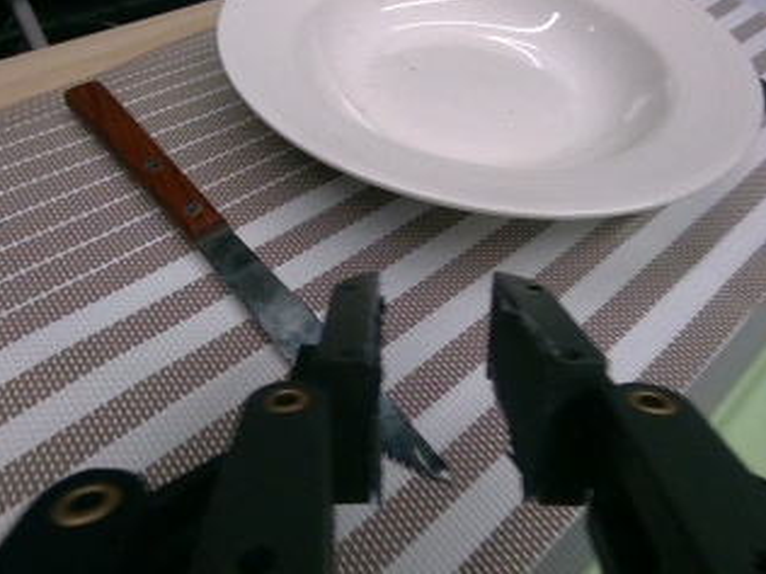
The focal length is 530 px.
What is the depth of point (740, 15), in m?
0.313
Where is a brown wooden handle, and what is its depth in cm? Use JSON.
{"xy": [93, 100], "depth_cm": 20.7}
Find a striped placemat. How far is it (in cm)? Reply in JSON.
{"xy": [73, 357], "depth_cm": 14.9}
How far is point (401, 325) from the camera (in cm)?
16.4
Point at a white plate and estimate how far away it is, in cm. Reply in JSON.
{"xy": [519, 105], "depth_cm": 22.6}
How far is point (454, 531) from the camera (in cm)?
13.0
